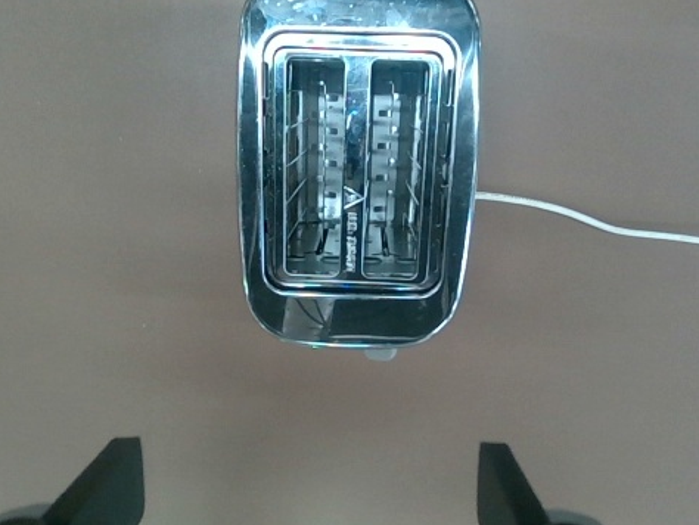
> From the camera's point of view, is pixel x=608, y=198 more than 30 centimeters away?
yes
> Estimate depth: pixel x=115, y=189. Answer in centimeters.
approximately 55.4 centimeters
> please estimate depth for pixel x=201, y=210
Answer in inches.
approximately 22.0 inches
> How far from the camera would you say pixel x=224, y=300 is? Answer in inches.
approximately 23.0 inches
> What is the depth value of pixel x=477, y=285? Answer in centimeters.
approximately 57.2 centimeters
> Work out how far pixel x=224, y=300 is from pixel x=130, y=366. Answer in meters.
approximately 0.129 meters
